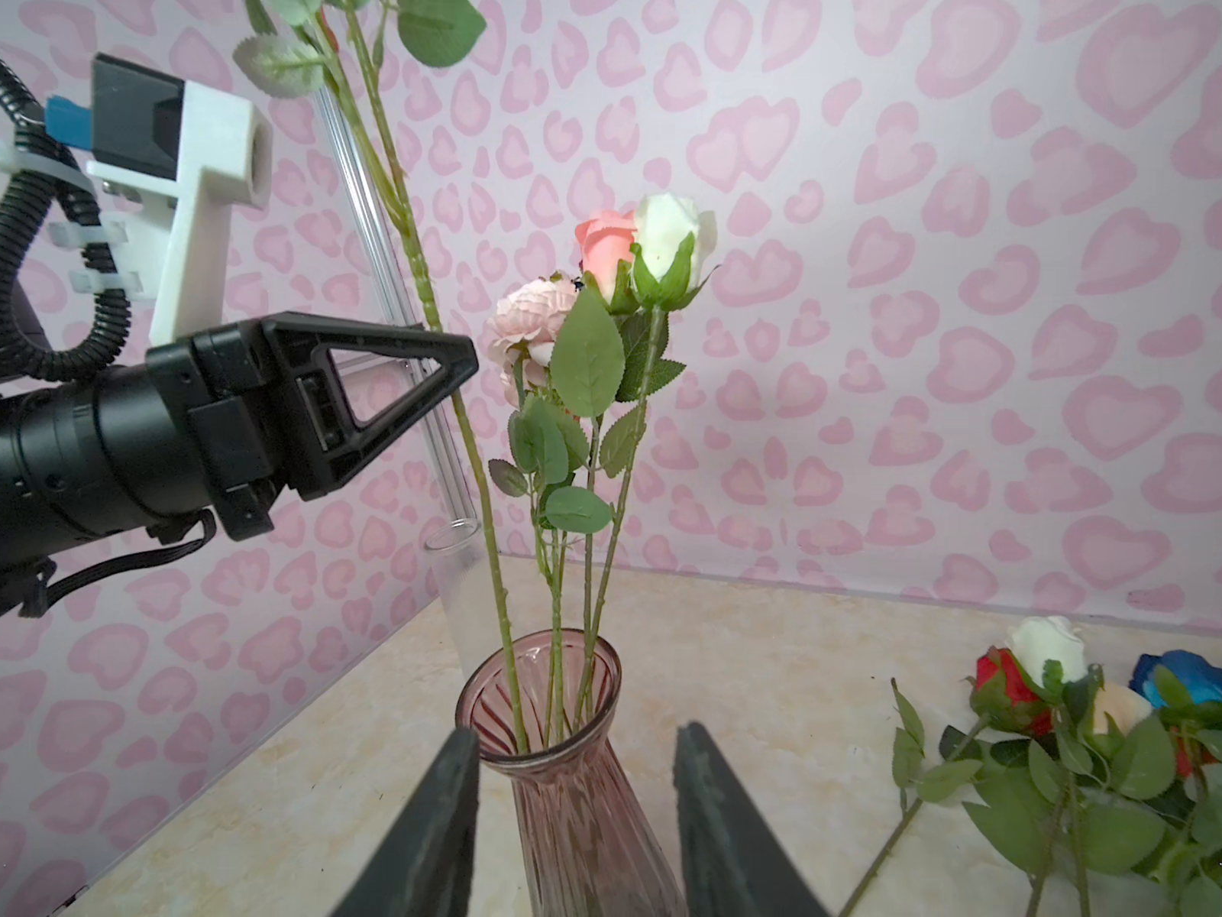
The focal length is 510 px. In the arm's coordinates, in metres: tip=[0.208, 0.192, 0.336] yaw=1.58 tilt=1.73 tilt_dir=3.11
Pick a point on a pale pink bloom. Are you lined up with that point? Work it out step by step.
Pale pink bloom: pixel (529, 315)
Where the gripper would land if it went straight down: below the picture
Error right in the picture ≈ -0.007 m
Error up in the picture ≈ 0.251 m
Picture right, in the arm's axes = (cos(yaw), sin(yaw)) = (cos(1.58), sin(1.58)) = (-0.009, 1.000)
Picture up, in the arm's axes = (-sin(yaw), cos(yaw)) = (-1.000, -0.009)
Move = error right × picture right + error up × picture up = -0.007 × (-0.009, 1.000) + 0.251 × (-1.000, -0.009) = (-0.251, -0.009) m
Goal = tip + move = (0.208, 0.192) + (-0.251, -0.009) = (-0.043, 0.183) m
Length of the move = √((-0.251)² + (-0.009)²) = 0.251 m
Lined up (within 0.02 m)? 0.251 ≥ 0.02, so no
